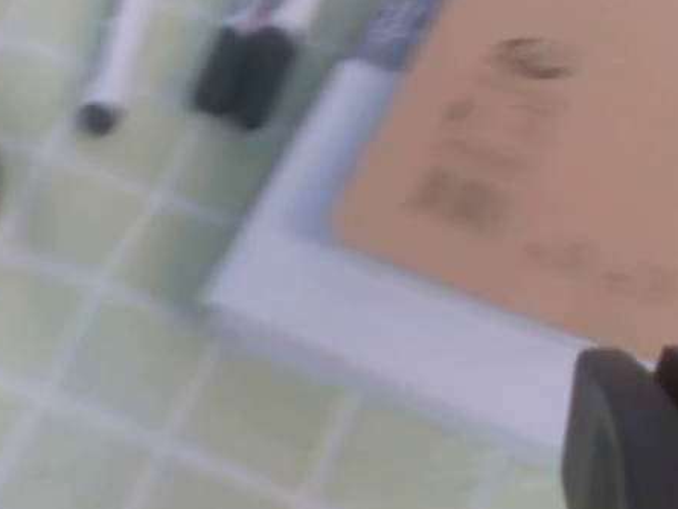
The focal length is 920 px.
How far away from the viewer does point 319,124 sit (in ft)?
1.050

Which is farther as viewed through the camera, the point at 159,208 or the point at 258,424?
the point at 159,208

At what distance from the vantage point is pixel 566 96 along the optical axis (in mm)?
308

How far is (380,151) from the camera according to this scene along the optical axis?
0.303 meters

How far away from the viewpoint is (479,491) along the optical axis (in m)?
0.278

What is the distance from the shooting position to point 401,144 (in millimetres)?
304

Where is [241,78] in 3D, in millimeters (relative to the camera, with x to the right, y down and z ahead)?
(-37, -66, 344)

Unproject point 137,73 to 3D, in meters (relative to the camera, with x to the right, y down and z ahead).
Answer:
(-0.080, -0.072, 0.361)

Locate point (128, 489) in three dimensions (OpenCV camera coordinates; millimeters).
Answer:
(-65, 73, 285)

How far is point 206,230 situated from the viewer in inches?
12.86

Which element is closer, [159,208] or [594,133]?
[594,133]

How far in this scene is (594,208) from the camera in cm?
28.9

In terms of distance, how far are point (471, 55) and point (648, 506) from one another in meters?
0.256

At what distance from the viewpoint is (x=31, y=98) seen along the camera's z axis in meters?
0.359

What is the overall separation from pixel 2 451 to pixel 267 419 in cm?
8.6

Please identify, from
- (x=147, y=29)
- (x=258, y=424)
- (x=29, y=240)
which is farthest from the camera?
(x=147, y=29)

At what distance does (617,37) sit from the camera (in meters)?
0.317

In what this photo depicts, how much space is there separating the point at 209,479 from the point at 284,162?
0.354ft

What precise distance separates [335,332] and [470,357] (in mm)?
41

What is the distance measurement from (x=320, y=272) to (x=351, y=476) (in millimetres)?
64

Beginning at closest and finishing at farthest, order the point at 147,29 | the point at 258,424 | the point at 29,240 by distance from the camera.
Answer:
the point at 258,424
the point at 29,240
the point at 147,29

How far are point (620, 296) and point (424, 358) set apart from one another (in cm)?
5.9

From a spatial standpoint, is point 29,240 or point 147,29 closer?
point 29,240
